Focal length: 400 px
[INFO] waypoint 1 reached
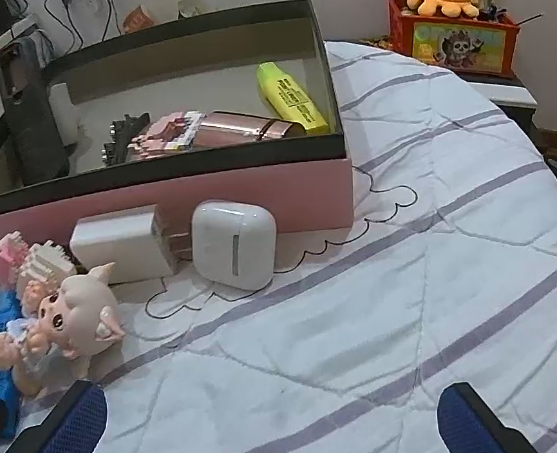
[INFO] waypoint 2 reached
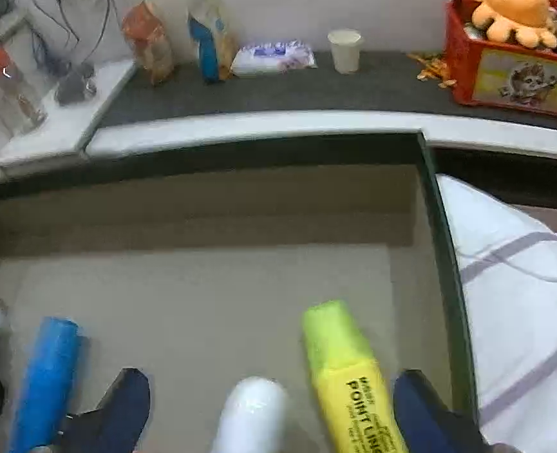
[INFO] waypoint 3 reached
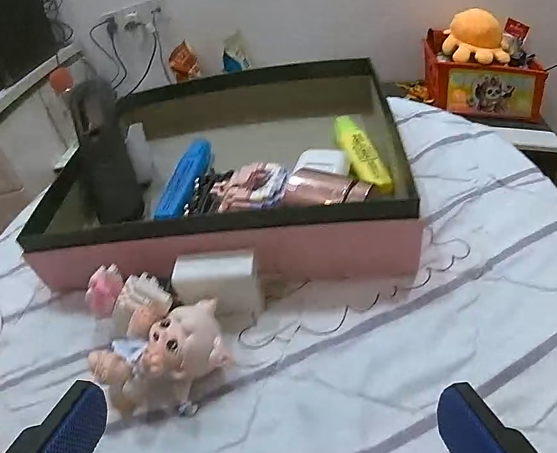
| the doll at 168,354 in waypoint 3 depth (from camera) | 0.193 m |
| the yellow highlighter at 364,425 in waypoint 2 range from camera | 0.129 m |
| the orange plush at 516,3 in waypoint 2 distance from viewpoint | 0.589 m |
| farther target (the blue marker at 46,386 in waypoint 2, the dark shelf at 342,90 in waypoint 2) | The dark shelf |
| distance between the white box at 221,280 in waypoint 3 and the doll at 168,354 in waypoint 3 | 0.053 m |
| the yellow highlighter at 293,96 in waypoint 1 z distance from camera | 0.280 m |
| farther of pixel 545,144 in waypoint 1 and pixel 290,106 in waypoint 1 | Pixel 545,144 in waypoint 1 |
